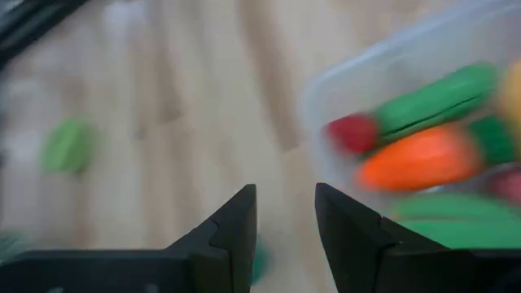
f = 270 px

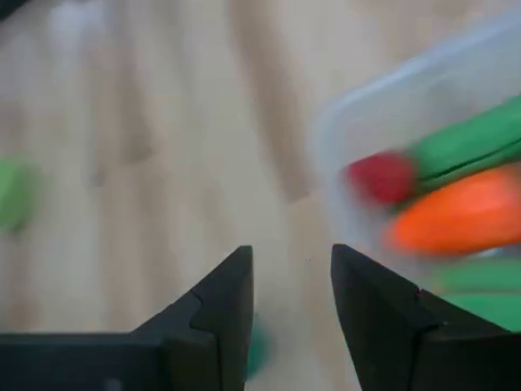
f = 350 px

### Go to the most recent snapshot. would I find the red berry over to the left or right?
right

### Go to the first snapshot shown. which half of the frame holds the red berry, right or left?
right

